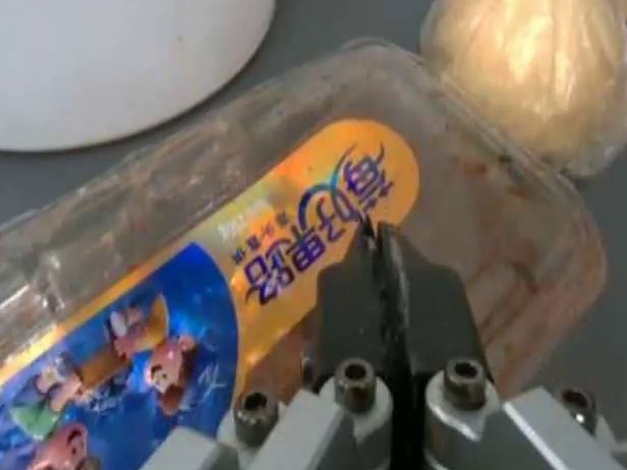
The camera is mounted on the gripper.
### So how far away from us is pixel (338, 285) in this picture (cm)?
roughly 11.5 centimetres

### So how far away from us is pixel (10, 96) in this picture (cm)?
roughly 18.1 centimetres

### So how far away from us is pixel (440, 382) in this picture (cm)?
roughly 8.9 centimetres

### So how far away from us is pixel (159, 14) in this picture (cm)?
roughly 18.2 centimetres

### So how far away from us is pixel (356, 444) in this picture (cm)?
roughly 8.3 centimetres

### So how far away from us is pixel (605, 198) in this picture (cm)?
roughly 19.8 centimetres

